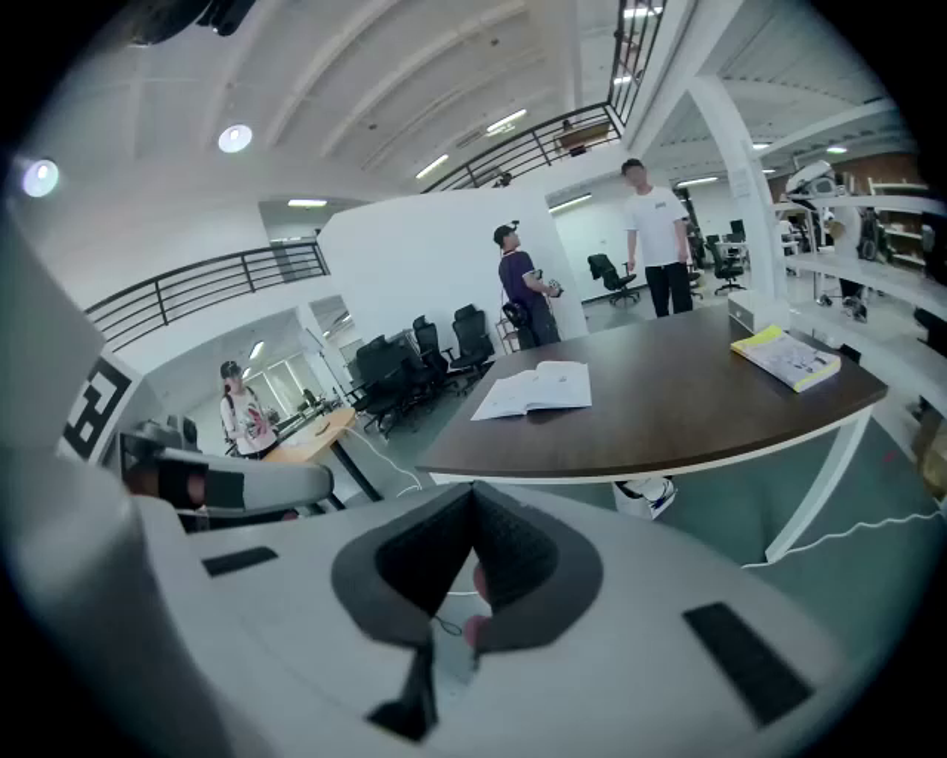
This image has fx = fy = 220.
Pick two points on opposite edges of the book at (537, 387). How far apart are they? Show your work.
Real size: about 35.7 cm
Endpoints: (487, 394), (590, 381)
Size in pixels = sqrt((590 - 487)^2 + (394 - 381)^2) = 104 px
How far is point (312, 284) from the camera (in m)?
3.571
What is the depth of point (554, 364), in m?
0.758
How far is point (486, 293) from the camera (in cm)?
302.7
